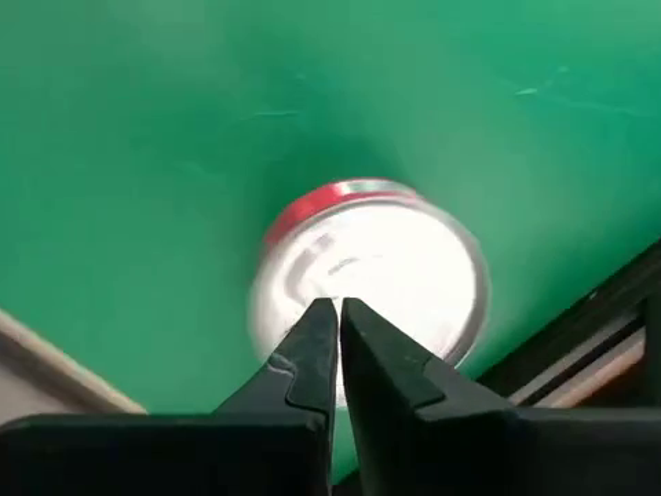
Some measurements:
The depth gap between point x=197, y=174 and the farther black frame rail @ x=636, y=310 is 4 cm.
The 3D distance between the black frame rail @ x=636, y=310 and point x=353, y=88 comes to 16 cm.
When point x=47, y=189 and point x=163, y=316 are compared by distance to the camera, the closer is point x=47, y=189.
